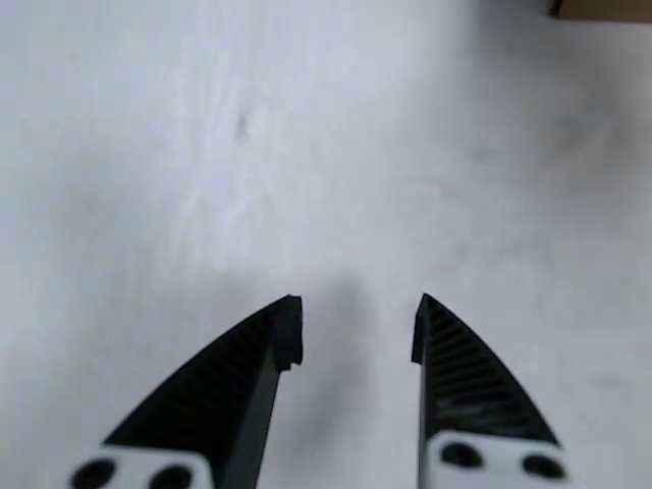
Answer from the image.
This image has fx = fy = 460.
(1) please estimate depth for point (196, 96)
1. 19.2 cm 2. 10.4 cm
Solution: 1.
(2) What's the range from the camera to point (348, 250)?
1. 27.9 cm 2. 16.2 cm
Solution: 2.
(3) Are the camera and point (180, 61) separated by more than 40 cm?
1. Yes 2. No
Solution: 2.
